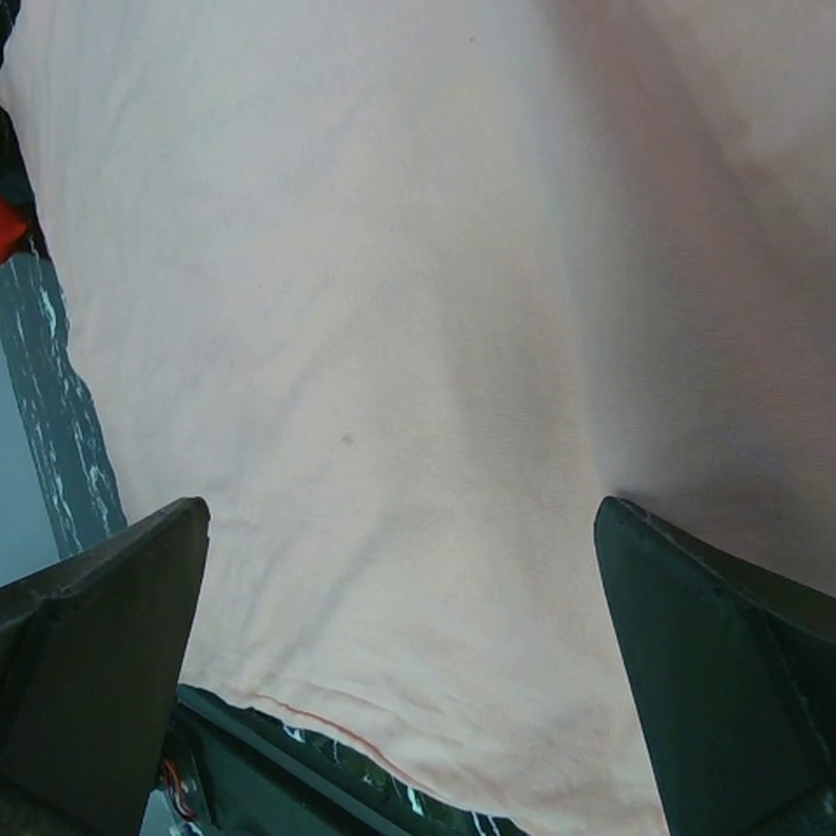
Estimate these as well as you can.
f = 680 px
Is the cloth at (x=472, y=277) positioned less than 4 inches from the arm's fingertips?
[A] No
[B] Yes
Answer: B
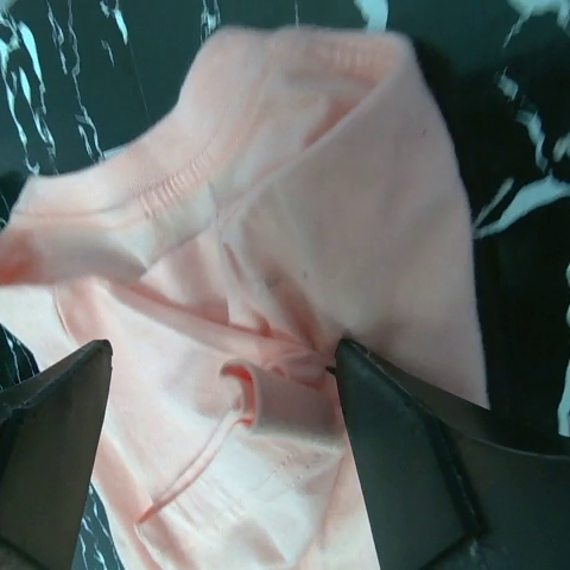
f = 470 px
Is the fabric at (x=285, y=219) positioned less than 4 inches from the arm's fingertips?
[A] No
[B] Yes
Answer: B
